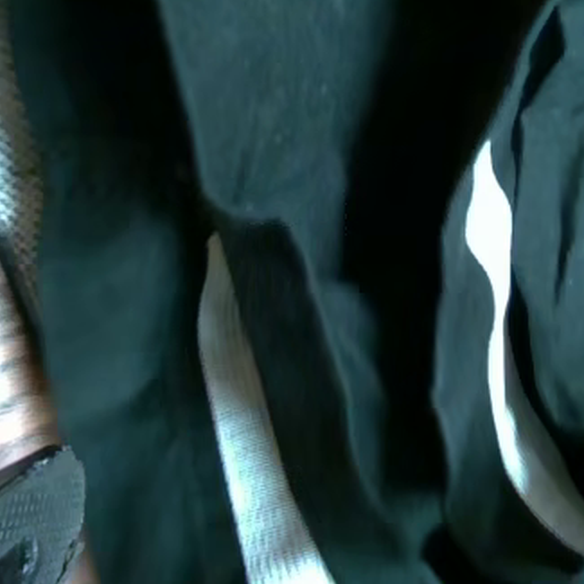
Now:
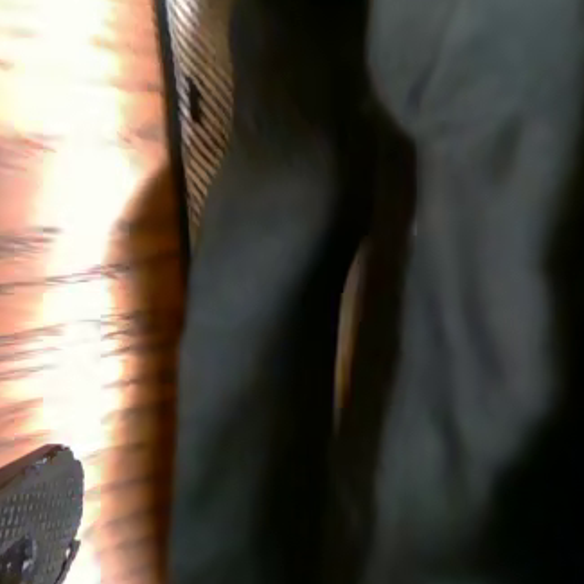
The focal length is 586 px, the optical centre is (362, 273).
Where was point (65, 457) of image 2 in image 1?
on the gripper
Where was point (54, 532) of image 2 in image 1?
on the gripper
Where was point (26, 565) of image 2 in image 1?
on the gripper
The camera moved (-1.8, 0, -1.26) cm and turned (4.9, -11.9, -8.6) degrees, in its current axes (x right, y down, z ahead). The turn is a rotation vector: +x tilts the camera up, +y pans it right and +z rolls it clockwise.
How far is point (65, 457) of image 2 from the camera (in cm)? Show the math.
Same point in image 1: it moves with the camera, so can't triangulate
Depth by eye ≈ 9.1 cm
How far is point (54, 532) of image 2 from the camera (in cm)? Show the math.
Same point in image 1: it moves with the camera, so can't triangulate
Depth by eye ≈ 8.8 cm
